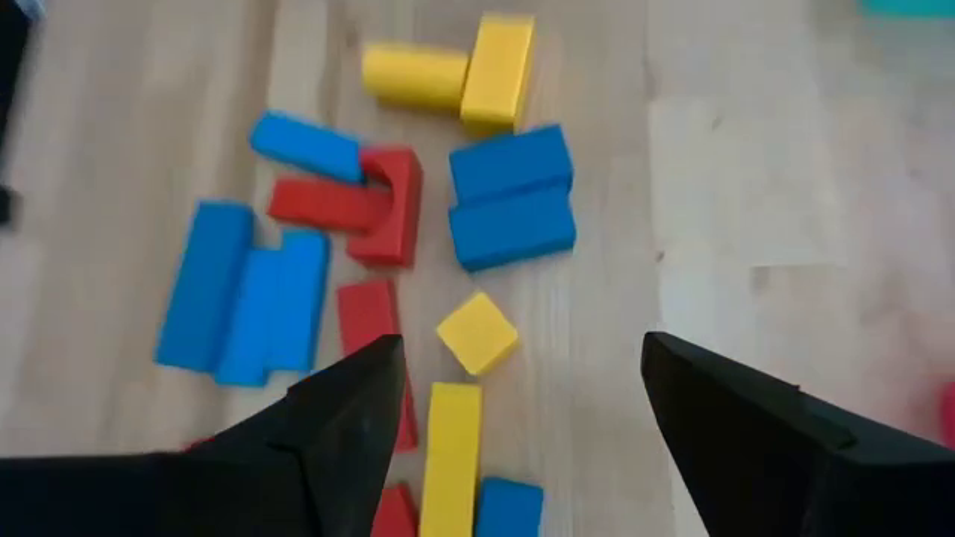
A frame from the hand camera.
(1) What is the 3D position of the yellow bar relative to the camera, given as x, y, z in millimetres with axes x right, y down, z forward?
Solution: (-14, 81, 236)
